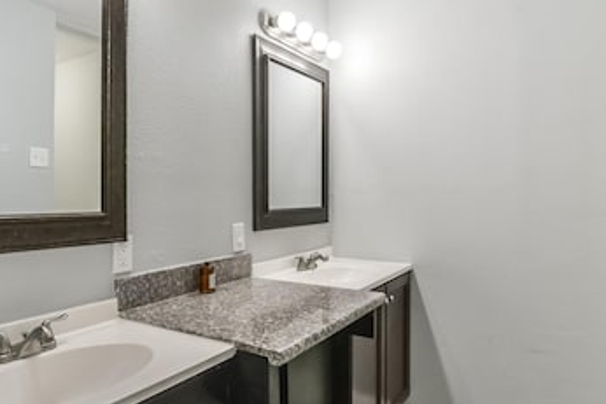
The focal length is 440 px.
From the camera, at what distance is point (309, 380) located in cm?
150

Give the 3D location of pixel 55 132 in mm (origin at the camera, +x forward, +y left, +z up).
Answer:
(1184, 717, 201)

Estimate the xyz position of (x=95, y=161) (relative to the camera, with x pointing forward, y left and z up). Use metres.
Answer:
(1.28, 0.64, 0.12)

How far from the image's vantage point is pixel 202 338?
1.15 metres

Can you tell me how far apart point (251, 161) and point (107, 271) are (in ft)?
2.82

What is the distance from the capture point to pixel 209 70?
1.73m

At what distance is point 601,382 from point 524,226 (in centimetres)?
73

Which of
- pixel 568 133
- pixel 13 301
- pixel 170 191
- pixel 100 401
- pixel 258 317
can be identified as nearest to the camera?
pixel 100 401

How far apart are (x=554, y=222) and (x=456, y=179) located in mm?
466

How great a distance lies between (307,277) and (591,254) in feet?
4.13

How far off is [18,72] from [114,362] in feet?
2.70

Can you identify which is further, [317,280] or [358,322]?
[317,280]

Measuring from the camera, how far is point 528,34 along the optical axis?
7.03ft

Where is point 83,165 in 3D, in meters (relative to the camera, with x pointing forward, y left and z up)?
(1.25, 0.67, 0.11)

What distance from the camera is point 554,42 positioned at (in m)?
2.09

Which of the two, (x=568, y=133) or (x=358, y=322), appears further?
(x=568, y=133)

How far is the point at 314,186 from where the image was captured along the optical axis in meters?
2.49

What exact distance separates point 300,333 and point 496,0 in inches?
76.2

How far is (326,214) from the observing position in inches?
102

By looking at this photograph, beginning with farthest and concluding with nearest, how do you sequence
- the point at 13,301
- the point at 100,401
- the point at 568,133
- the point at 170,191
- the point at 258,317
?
1. the point at 568,133
2. the point at 170,191
3. the point at 258,317
4. the point at 13,301
5. the point at 100,401

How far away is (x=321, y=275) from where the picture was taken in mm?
2212

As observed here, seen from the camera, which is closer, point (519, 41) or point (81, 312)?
point (81, 312)

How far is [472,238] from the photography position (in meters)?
2.28
